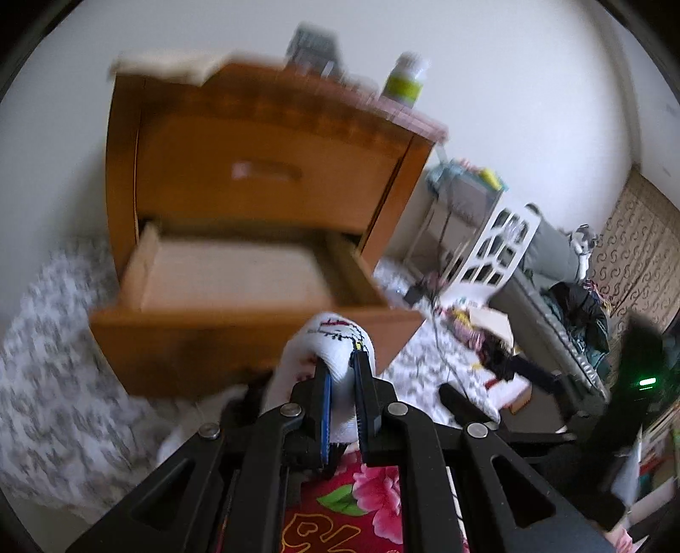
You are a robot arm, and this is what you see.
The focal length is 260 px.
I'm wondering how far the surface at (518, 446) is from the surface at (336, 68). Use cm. Approximately 42.1cm.
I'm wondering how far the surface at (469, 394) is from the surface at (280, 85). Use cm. Approximately 75.7cm.
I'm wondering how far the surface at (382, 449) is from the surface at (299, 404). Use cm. Approximately 3.4cm.
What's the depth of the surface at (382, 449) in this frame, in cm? The camera is 6.4cm from the surface at (382, 449).
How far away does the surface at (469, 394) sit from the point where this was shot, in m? Close to 0.595m.
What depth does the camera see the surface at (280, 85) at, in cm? The depth is 23.0cm.
